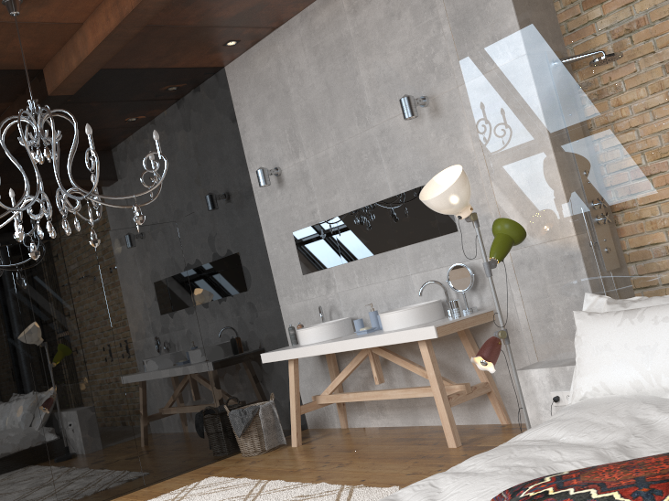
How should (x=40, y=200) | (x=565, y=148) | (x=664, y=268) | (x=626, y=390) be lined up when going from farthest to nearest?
1. (x=40, y=200)
2. (x=565, y=148)
3. (x=664, y=268)
4. (x=626, y=390)

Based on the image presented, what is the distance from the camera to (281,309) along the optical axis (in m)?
7.27

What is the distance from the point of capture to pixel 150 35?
20.2ft

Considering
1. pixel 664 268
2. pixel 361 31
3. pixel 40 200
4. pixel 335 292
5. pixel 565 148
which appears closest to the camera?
pixel 664 268

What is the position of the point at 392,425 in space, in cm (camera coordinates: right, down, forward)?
(44, 135, 635)

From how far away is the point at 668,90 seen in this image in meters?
3.60

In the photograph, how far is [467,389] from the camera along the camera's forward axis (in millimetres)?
5323

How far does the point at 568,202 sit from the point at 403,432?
2.57 m

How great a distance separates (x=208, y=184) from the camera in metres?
7.07

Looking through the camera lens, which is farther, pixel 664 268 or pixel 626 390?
pixel 664 268

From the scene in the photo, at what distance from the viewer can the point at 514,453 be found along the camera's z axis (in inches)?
113

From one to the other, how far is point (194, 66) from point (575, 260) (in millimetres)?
4278

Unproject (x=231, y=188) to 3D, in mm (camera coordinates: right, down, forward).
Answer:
(-915, -552, 7206)

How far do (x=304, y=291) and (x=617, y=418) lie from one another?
4.18m

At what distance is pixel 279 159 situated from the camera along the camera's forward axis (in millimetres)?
6963

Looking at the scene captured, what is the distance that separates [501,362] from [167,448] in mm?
2729

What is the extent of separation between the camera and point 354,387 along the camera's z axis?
664 centimetres

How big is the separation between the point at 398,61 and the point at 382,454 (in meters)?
2.70

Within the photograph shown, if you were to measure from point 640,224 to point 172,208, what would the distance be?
161 inches

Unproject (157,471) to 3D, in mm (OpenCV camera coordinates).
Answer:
(-1364, 1702, 6318)

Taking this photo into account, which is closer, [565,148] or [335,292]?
[565,148]

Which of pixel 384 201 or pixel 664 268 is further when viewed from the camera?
pixel 384 201

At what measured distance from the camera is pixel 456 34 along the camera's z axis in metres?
4.46
